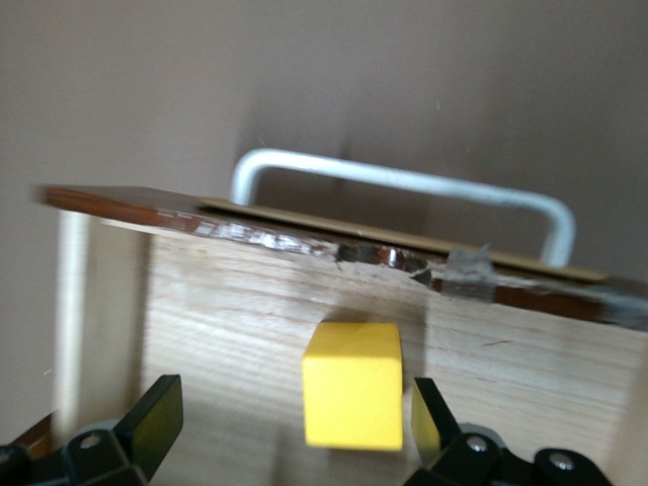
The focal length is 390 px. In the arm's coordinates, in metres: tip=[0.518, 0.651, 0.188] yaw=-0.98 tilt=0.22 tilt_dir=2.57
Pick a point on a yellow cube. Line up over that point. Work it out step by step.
Yellow cube: at (351, 361)
Where the gripper would land: (320, 345)
Error right in the image ≈ 0.017 m
Error up in the image ≈ -0.004 m
Image right, in the arm's axes = (cos(yaw), sin(yaw)) = (cos(-0.98), sin(-0.98)) = (0.557, -0.830)
Image up, in the arm's axes = (-sin(yaw), cos(yaw)) = (0.830, 0.557)
Move = error right × image right + error up × image up = 0.017 × (0.557, -0.830) + (-0.004) × (0.830, 0.557) = (0.006, -0.016) m
New position = tip + move = (0.518, 0.651) + (0.006, -0.016) = (0.524, 0.635) m
Distance to move = √(0.006² + (-0.016)²) = 0.017 m
Lined up before moving (within 0.02 m)? 0.017 < 0.02, so yes
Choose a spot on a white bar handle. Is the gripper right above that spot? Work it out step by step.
White bar handle: at (559, 240)
Where the gripper would land: (320, 345)
Error right in the image ≈ 0.114 m
Error up in the image ≈ 0.055 m
Image right, in the arm's axes = (cos(yaw), sin(yaw)) = (cos(-0.98), sin(-0.98)) = (0.557, -0.830)
Image up, in the arm's axes = (-sin(yaw), cos(yaw)) = (0.830, 0.557)
Move = error right × image right + error up × image up = 0.114 × (0.557, -0.830) + 0.055 × (0.830, 0.557) = (0.109, -0.064) m
New position = tip + move = (0.518, 0.651) + (0.109, -0.064) = (0.627, 0.587) m
Distance to move = √(0.109² + (-0.064)²) = 0.126 m
Lined up (within 0.02 m)? 0.126 ≥ 0.02, so no
